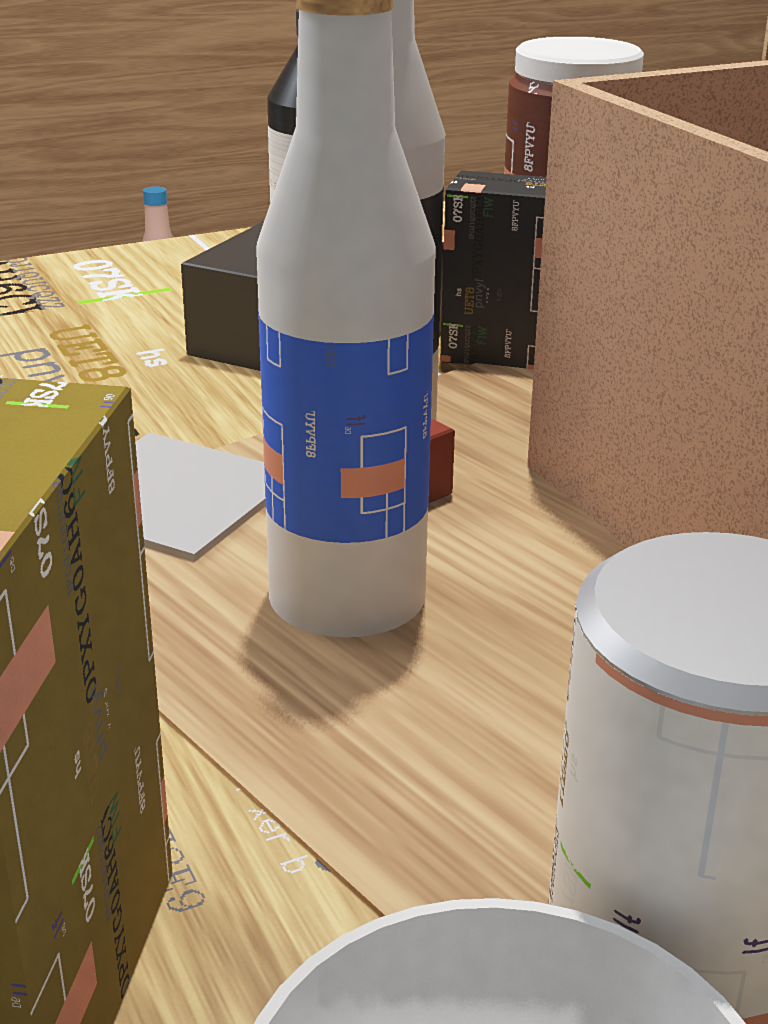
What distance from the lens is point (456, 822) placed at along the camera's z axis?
419 mm

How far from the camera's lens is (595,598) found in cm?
32.5

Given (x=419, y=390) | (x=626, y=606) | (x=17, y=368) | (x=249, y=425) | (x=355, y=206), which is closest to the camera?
(x=626, y=606)

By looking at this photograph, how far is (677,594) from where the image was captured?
32.7 centimetres

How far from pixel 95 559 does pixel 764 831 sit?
0.532ft

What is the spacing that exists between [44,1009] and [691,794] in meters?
0.150

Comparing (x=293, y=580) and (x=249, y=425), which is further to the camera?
(x=249, y=425)

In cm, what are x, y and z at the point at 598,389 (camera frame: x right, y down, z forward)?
(8.7, -5.0, 55.9)

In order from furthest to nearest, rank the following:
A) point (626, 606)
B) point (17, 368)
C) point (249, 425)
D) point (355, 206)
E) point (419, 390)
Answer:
point (17, 368) > point (249, 425) > point (419, 390) > point (355, 206) > point (626, 606)

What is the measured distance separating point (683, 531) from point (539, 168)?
34.1 cm

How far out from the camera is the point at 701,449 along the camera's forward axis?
504 millimetres

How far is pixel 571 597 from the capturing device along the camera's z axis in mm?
530

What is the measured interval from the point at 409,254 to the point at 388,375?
1.59 inches

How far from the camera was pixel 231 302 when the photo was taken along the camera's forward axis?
711 millimetres

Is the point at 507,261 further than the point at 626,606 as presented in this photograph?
Yes

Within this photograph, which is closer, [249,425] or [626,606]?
[626,606]

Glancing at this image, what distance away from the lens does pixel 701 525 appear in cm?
51.3

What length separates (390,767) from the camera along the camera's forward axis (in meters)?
0.441

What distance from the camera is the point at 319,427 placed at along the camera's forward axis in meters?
0.465

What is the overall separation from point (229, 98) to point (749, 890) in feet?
9.429

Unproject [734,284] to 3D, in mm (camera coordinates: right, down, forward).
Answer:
(119, -77, 468)

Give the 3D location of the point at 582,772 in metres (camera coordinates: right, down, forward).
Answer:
(0.048, 0.063, 0.332)

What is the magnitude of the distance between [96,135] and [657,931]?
2811mm
